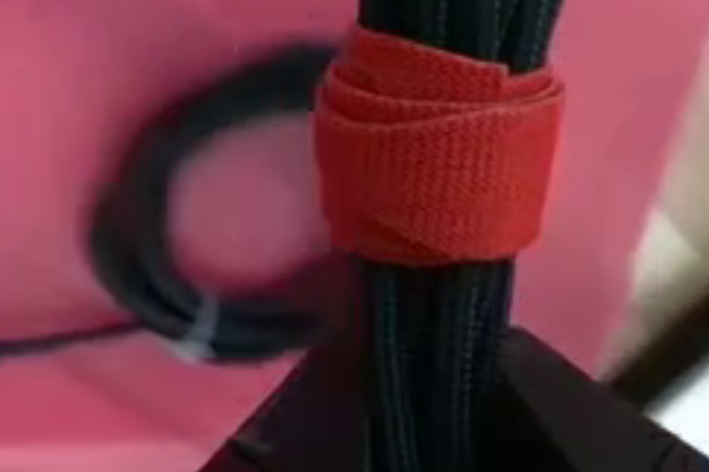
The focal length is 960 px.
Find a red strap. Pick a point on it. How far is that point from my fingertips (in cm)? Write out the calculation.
Where the fingertips would meet: at (442, 374), depth ~ 10.9 cm
Red strap: at (437, 153), depth ~ 8.0 cm
Forward = object depth - fingertip depth = 8.0 - 10.9 = -2.9 cm
Right of the fingertips ~ -0.3 cm
Down from the fingertips ~ -2.3 cm
Distance = sqrt(forward**2 + right**2 + down**2) = sqrt((-2.9)**2 + (-0.3)**2 + (-2.3)**2) = 3.7 cm
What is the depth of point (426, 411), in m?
0.09
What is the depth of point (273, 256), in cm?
24.9
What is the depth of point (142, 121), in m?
0.22
